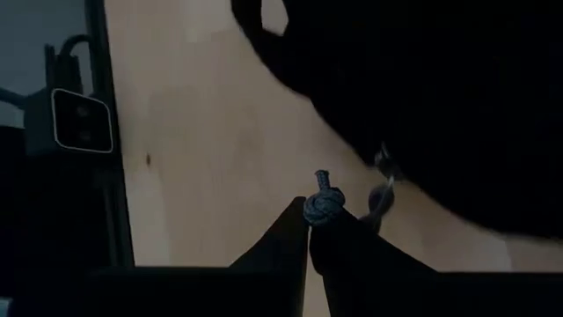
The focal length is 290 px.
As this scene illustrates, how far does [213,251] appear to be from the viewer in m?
0.20

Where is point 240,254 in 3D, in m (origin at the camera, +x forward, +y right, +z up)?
(0.194, -0.028, -0.064)

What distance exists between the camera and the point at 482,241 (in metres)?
0.17

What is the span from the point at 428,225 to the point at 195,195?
15.7 centimetres

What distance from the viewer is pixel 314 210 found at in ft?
0.30

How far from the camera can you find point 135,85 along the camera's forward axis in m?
0.23

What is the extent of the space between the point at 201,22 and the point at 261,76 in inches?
2.77

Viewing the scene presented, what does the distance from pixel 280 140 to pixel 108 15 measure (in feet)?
0.64

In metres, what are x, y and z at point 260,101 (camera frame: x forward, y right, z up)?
(0.207, -0.015, 0.042)

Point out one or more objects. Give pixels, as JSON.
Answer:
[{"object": "knotted zip-pull cord", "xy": [325, 209]}]

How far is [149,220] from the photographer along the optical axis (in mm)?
215

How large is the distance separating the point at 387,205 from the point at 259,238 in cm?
8.6

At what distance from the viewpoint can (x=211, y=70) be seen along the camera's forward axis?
219 mm

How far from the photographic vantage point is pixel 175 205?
0.21m

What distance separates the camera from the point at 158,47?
23.2 centimetres
